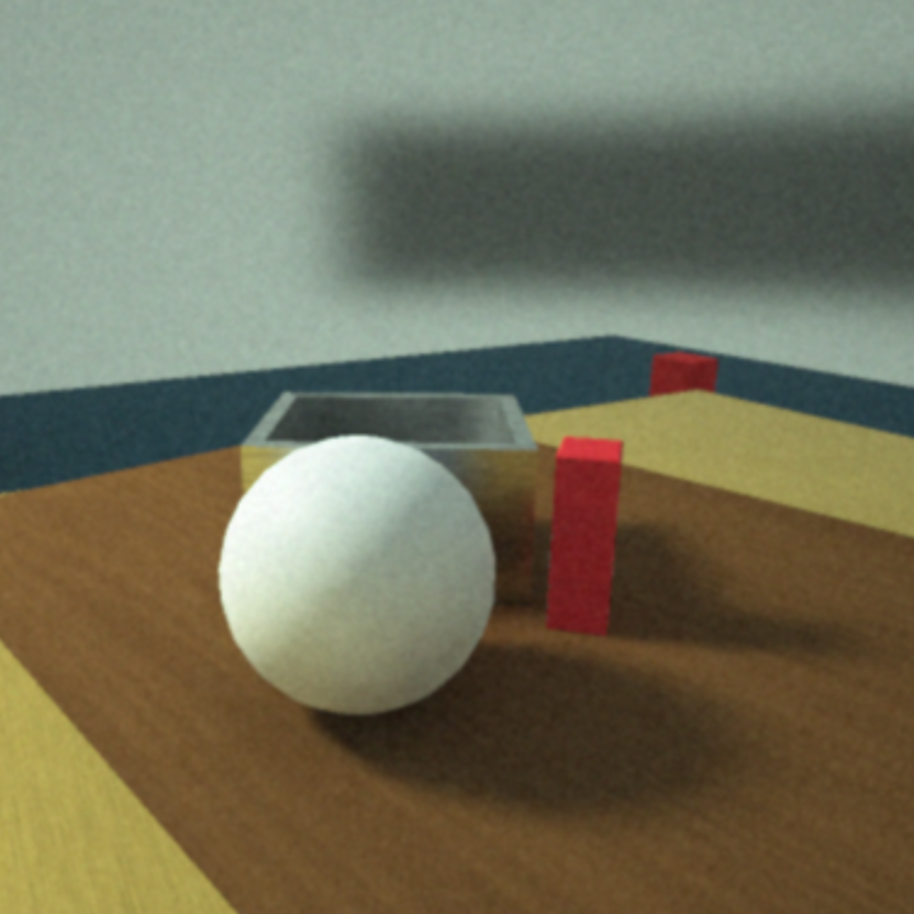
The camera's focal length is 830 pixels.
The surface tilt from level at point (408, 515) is 48°.
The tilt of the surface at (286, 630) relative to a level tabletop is 90°.
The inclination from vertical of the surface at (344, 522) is 41°.
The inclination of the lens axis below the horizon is 16°.
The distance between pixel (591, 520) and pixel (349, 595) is 9.7 cm.
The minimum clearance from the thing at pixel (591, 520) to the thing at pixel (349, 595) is 3.2 cm.
